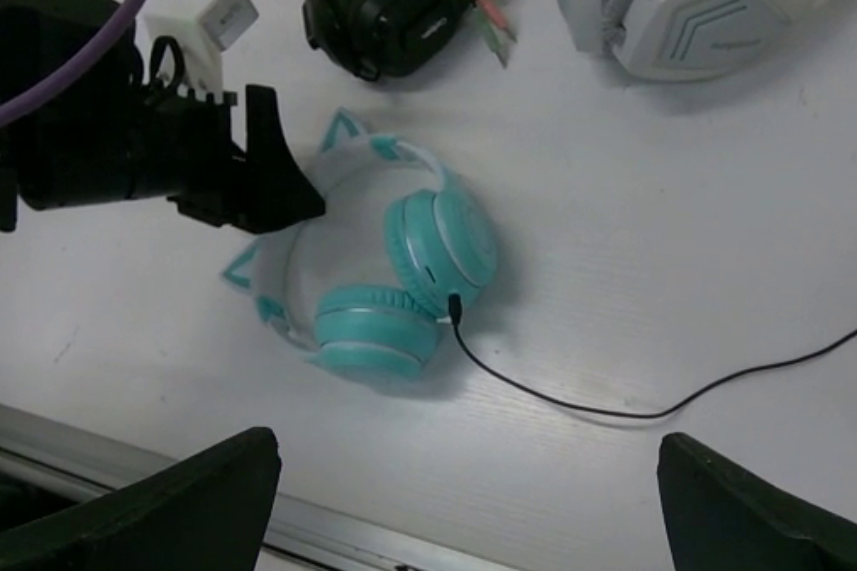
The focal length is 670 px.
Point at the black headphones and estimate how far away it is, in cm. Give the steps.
Pixel: (383, 22)
Edge pixels: (304, 18), (461, 18)
Size in the image = 461 - 304 = 157 px
Physical size ~ 12.3 cm
Depth = focal length * physical size / size in the image = 670 * 12.3 / 157 = 52.5 cm
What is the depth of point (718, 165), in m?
0.436
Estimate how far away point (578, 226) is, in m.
0.462
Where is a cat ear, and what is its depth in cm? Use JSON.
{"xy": [346, 126], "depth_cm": 52.6}
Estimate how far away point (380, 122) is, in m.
0.543
